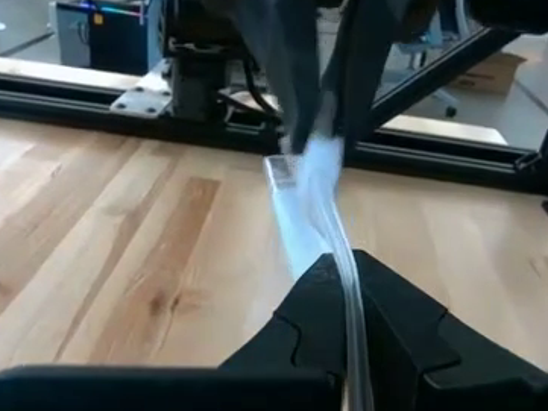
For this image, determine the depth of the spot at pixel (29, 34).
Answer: 3302 mm
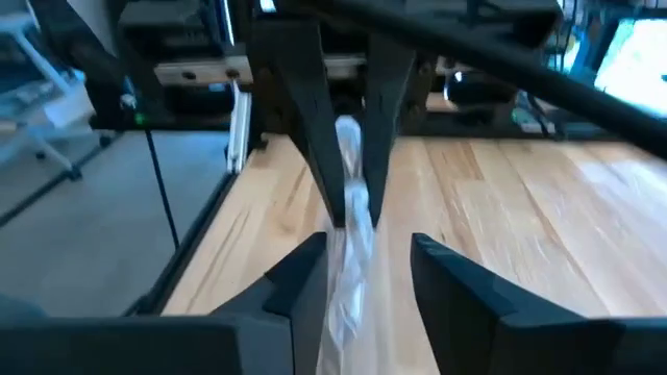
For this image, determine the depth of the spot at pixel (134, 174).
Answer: 1784 mm
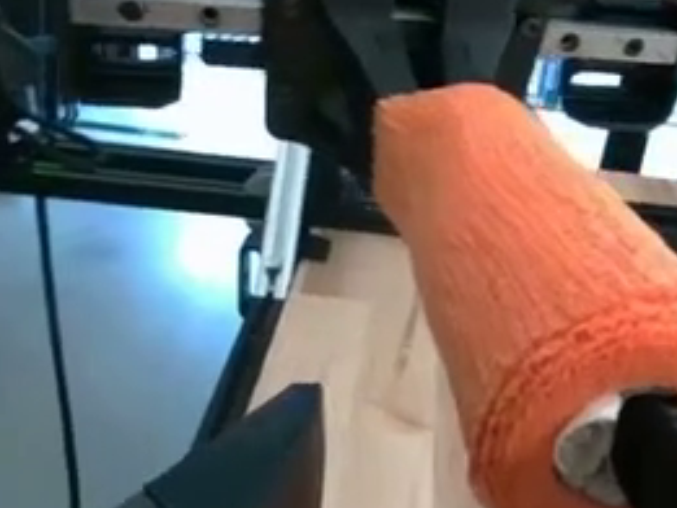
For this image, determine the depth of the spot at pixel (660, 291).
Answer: 95 mm
